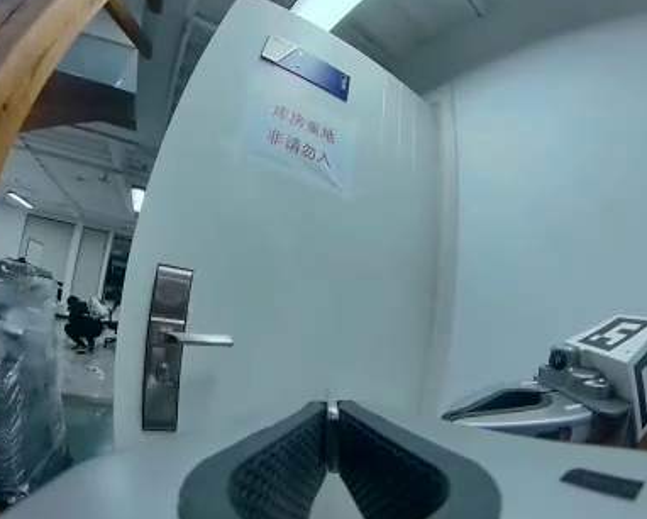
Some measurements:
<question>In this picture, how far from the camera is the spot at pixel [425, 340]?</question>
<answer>Close to 32.0 inches.</answer>
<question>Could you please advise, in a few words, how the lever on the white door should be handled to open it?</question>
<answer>Grip it and press down gently.</answer>
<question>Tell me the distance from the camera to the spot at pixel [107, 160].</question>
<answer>86.9 inches or so.</answer>
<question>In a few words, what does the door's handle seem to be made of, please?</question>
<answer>Shiny, silvery metal.</answer>
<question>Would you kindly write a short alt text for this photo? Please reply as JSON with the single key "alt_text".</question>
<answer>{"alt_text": "A wide-angle view past dark gripper fingers toward a white door with a paper sign in red Chinese characters, with a person crouching in the background at left."}</answer>
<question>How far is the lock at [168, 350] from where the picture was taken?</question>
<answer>About 17.3 inches from the camera.</answer>
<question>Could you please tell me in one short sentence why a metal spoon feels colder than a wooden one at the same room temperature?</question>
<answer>Metal conducts heat away from your hand faster than wood does.</answer>
